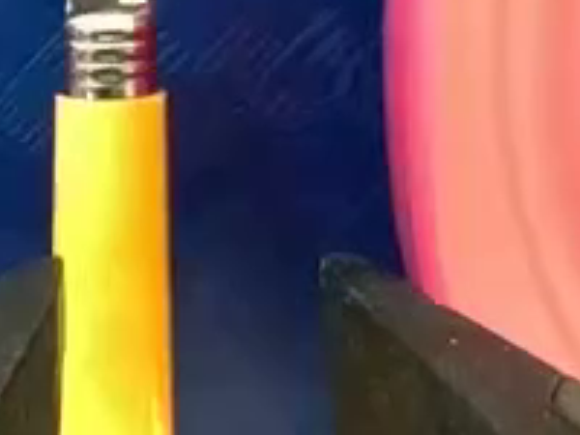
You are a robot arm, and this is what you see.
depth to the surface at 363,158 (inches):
5.2
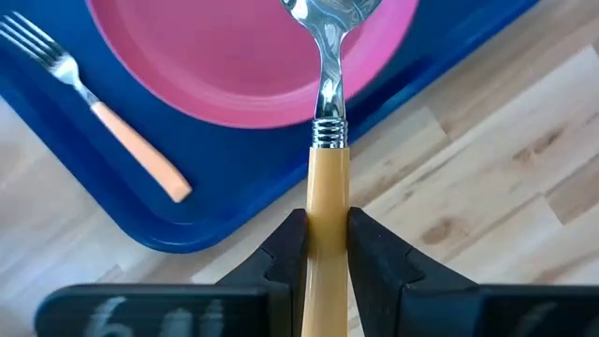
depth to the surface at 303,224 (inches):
3.6
